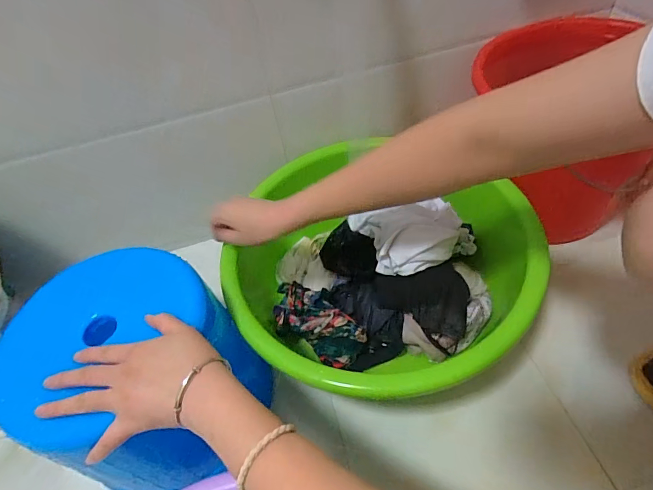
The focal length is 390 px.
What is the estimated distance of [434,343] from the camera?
0.55 meters

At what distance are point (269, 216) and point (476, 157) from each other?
0.789 ft

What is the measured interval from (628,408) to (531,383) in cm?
11.9

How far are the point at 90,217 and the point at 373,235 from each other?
19.50 inches

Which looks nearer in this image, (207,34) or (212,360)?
(212,360)

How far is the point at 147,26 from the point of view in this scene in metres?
0.50

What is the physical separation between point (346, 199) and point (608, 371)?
0.45 meters

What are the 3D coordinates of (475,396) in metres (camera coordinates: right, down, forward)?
(0.209, 0.213, 0.546)

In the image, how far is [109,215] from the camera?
68.6cm

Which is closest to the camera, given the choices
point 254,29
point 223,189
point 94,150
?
point 254,29

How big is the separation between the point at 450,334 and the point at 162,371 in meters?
0.37

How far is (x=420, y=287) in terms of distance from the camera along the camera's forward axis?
57.6cm

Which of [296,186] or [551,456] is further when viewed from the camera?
[296,186]

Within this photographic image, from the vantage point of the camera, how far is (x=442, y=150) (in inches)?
13.91

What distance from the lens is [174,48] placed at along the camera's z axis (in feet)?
1.72

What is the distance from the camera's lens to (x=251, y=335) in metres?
0.48

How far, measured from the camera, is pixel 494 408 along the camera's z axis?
20.97 inches

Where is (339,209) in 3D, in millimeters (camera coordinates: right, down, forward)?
(14, -40, 430)

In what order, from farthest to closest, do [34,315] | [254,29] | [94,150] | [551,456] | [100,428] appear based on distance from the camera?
[94,150] → [254,29] → [551,456] → [34,315] → [100,428]

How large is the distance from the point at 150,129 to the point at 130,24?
0.15 m

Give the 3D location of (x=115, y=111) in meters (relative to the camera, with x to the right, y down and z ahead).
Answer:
(-0.310, -0.196, 0.571)

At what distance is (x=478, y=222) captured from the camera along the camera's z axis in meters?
0.63

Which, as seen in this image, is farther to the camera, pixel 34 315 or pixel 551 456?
pixel 551 456
